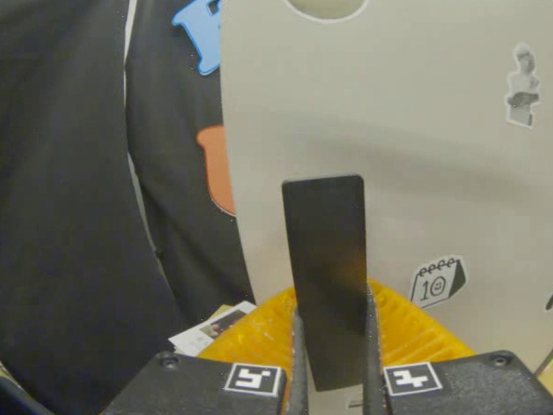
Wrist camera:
From the viewpoint of this photo, the surface at x=124, y=164 is 88.0cm away.
From where the picture was taken, the surface at x=198, y=263 is about 97.3cm away.
From the viewpoint of this photo, the surface at x=114, y=286 is 86.3cm away.
Along the camera's viewing axis, the surface at x=120, y=129 is 85.3cm out.
The surface at x=118, y=287 lies at roughly 87.3cm from the camera.
Measured point to point, the surface at x=198, y=263 and the surface at x=118, y=287 are 31.2cm apart.
Straight-line distance, the surface at x=111, y=210 to the surface at x=114, y=286: 28.5cm.
